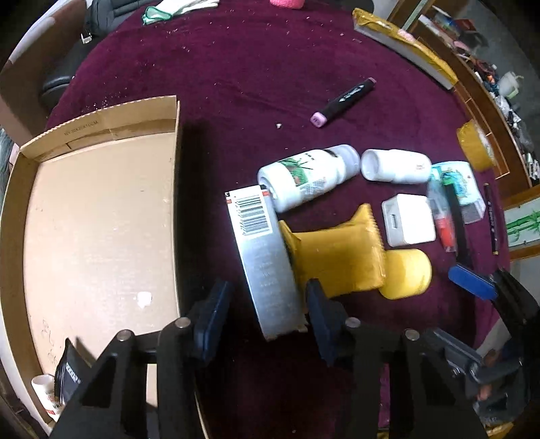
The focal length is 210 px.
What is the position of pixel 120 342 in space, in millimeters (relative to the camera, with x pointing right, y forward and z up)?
(-59, 57, -45)

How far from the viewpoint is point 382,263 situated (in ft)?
0.456

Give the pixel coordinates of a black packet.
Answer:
(68,371)

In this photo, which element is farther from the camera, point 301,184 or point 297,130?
point 297,130

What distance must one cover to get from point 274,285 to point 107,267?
12.9 cm

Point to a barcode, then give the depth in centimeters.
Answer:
(252, 215), 12.8 centimeters

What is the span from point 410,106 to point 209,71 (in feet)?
1.017

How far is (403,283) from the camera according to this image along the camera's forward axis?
13.4 centimetres

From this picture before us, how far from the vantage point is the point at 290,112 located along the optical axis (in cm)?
18.9

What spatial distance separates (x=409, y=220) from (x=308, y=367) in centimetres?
15.7

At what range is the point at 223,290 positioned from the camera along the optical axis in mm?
103

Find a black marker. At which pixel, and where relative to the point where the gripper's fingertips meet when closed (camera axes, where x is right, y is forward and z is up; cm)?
(344,101), offset (8.5, 5.8, 17.6)

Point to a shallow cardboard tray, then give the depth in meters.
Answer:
[101, 135], 0.132 meters

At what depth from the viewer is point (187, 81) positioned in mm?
179

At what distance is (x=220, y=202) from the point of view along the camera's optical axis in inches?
6.22

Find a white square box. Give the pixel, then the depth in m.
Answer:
[408,219], 0.160 m

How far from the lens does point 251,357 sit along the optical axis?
0.137m

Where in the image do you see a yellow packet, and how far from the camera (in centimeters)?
(338, 257), 13.4 centimeters

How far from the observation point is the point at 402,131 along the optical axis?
0.714 feet

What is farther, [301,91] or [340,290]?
[301,91]

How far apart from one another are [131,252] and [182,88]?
17.9 cm

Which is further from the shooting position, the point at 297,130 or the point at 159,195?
the point at 297,130

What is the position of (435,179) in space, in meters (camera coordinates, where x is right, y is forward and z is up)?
(0.206, 0.190, 0.061)
